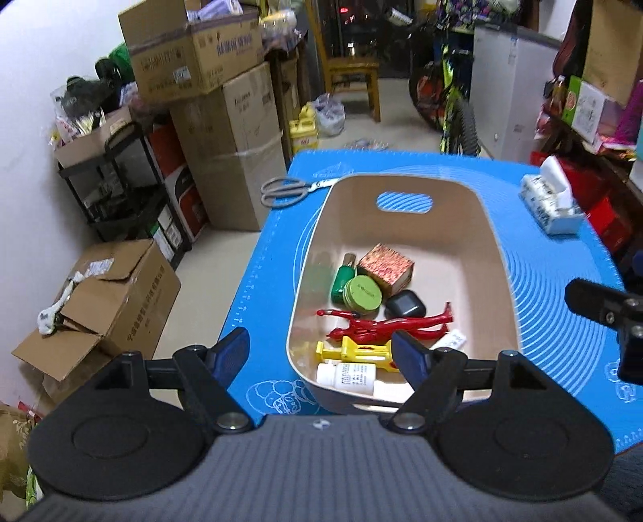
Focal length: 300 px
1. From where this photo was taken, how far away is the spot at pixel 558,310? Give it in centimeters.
34.1 cm
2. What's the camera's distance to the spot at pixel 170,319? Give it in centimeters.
94.9 cm
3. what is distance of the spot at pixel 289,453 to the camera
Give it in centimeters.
4.9 cm
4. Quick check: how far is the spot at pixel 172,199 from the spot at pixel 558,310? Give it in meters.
1.216 m
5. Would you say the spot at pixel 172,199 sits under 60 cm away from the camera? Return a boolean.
false
